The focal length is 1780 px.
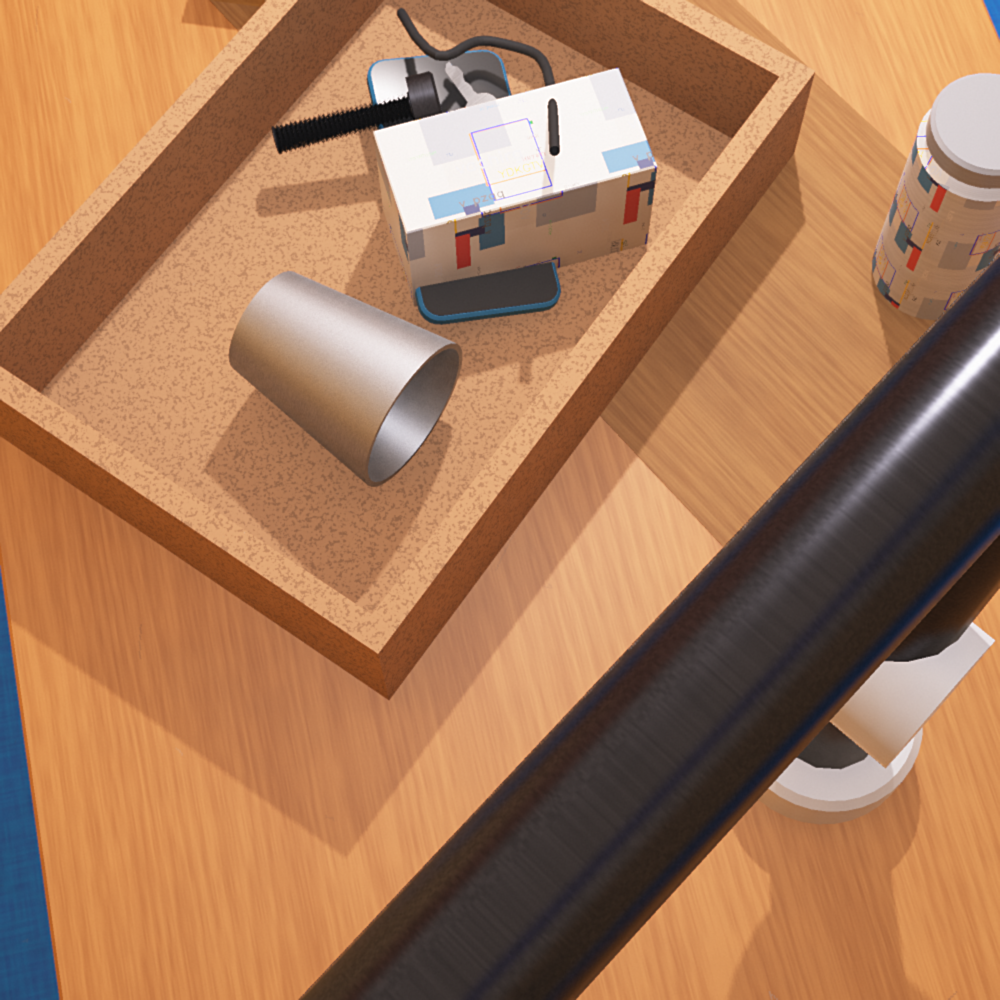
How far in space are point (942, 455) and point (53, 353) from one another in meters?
0.574

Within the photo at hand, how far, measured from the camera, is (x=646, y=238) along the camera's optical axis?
0.954 m

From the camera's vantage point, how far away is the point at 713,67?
3.095 ft

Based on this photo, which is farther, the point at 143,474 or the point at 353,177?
the point at 353,177

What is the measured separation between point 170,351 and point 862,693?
0.424 metres

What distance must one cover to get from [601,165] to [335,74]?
0.646 ft

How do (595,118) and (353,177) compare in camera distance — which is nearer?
(595,118)

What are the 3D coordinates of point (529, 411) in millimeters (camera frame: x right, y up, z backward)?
(14, 42, -844)

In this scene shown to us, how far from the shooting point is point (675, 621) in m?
0.468

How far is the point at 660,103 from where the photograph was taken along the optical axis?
0.996 meters

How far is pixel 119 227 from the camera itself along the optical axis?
90.6 centimetres

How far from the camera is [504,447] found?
83.7 cm

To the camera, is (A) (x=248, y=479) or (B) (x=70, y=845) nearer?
(B) (x=70, y=845)

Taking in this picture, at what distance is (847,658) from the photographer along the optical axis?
0.461 metres

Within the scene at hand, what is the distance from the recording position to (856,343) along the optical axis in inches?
37.02

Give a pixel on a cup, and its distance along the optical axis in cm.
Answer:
(346, 372), 84.8 cm

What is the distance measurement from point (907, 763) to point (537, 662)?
18.2 centimetres

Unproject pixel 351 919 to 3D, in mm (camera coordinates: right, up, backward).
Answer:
(-69, -195, -828)
